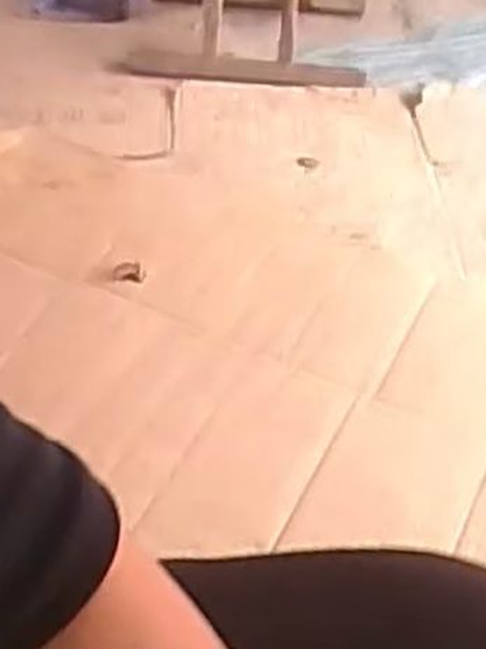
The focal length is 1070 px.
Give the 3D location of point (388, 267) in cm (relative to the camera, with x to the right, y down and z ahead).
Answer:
(15.3, -6.2, 114.8)

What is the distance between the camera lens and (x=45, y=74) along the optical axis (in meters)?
1.483

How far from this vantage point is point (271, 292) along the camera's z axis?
113.0 cm

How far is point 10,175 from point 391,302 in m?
0.475

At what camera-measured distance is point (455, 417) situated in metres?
1.012

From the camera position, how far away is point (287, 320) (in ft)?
3.579

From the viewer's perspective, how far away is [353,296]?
1113 millimetres

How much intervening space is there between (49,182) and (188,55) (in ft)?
1.198

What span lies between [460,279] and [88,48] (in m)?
0.678

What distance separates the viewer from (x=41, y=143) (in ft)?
4.251

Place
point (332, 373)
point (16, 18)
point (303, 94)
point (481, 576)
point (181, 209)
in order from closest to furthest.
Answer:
point (481, 576), point (332, 373), point (181, 209), point (303, 94), point (16, 18)

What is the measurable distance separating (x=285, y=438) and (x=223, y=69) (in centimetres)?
64.6

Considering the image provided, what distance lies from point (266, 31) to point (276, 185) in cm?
43.5

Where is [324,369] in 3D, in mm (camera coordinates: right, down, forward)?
(77, 41, 1046)

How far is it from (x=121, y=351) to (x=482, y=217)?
46.6cm

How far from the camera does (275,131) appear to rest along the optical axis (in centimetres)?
140.9

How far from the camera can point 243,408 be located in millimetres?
1037

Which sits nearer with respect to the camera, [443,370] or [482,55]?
[443,370]

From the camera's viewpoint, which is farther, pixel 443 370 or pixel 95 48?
pixel 95 48

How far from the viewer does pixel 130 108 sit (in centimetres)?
136.9

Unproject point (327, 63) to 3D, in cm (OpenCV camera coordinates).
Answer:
(12.0, -37.0, 150.4)

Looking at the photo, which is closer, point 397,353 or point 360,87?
point 397,353

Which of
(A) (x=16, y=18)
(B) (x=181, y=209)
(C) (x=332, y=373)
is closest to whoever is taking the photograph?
(C) (x=332, y=373)
